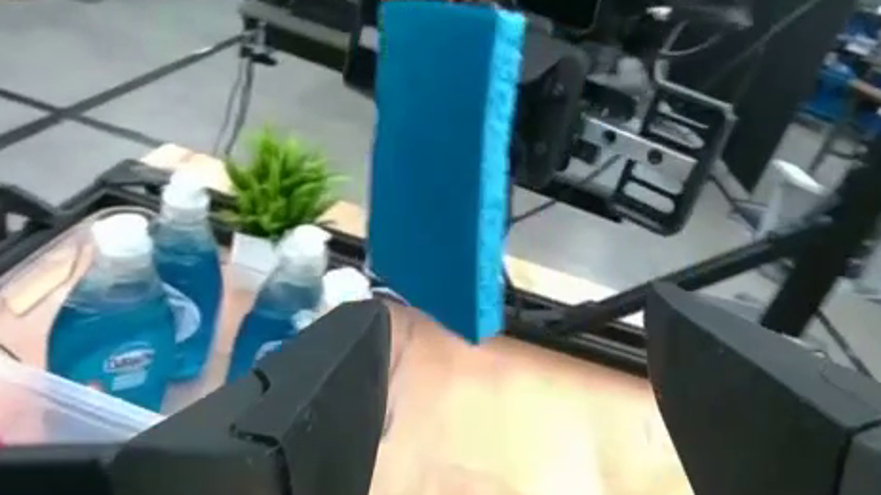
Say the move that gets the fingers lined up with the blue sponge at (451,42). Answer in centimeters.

Left by 1.1 centimeters and up by 3.7 centimeters

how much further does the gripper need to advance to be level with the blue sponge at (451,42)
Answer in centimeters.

8.5 centimeters

